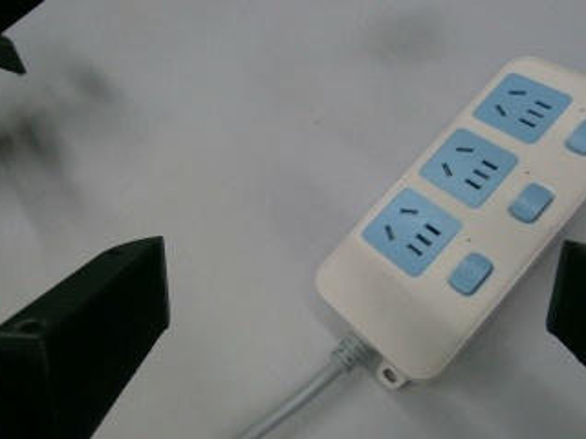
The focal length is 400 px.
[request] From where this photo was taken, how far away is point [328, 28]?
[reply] 298 millimeters.
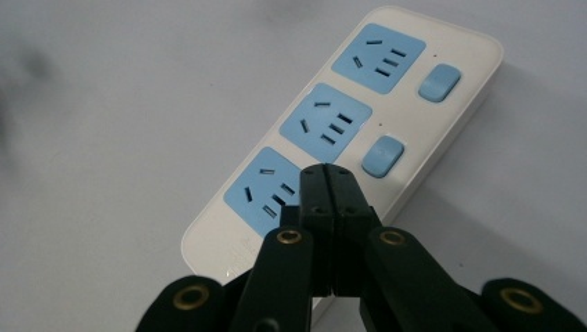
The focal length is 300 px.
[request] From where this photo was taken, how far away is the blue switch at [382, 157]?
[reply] 126 millimeters.
